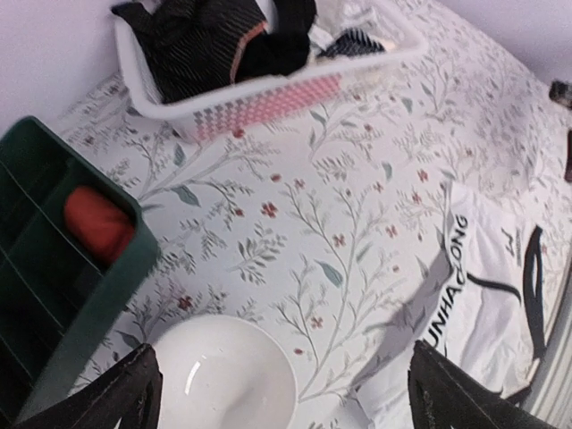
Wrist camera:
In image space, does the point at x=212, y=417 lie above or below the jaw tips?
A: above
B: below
B

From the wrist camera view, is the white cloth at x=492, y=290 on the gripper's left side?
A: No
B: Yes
A

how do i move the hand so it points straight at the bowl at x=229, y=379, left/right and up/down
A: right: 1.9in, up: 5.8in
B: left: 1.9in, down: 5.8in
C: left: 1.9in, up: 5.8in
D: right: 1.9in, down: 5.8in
B

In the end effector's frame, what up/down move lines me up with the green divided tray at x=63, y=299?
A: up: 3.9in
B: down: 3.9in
B

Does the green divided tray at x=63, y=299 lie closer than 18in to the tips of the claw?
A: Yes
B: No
A

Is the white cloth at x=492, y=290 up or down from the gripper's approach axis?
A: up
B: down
B

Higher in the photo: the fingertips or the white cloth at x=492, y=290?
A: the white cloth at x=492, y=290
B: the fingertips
A

